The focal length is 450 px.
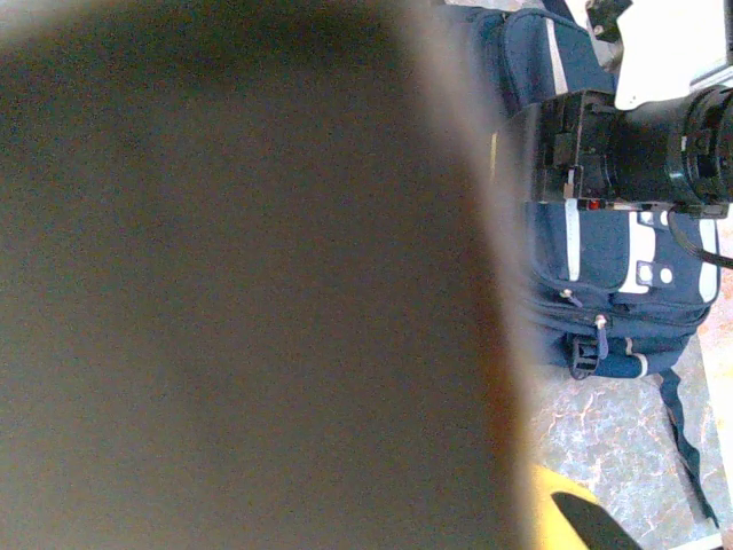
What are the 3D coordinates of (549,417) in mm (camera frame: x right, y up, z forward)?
(180, -136, 429)

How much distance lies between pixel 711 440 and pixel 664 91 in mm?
586

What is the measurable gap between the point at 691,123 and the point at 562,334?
227 mm

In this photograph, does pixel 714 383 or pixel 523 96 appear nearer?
pixel 523 96

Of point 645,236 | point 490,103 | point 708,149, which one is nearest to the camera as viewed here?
point 708,149

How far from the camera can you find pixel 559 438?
1.415ft

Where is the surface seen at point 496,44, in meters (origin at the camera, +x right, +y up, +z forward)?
(0.109, 0.186, 0.358)

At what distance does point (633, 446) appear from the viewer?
50.1 centimetres

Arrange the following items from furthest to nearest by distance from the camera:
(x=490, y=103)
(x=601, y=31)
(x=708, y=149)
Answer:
(x=490, y=103)
(x=601, y=31)
(x=708, y=149)

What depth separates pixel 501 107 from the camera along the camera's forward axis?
1.172 ft

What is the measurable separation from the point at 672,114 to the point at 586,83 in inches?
7.49

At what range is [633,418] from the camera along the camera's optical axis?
1.687 feet

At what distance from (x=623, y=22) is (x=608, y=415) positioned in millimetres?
395

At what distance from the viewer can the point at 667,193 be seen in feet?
0.782

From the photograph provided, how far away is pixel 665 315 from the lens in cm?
46.4

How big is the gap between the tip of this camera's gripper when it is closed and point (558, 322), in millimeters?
342

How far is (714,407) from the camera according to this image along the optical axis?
25.35 inches

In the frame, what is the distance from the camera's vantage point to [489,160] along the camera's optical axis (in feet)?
1.053

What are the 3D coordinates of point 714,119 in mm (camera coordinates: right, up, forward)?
(173, 77, 219)

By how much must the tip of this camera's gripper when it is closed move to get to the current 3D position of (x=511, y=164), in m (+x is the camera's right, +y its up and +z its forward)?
(0.100, 0.109, 0.207)

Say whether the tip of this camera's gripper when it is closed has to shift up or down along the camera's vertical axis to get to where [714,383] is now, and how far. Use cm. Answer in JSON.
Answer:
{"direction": "down", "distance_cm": 12.5}

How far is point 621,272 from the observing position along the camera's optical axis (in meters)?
0.412

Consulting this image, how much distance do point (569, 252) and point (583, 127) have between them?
14.1 centimetres

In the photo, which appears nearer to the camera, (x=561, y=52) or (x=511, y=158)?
(x=511, y=158)

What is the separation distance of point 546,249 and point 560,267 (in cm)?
2.1

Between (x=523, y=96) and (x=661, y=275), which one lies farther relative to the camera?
(x=661, y=275)
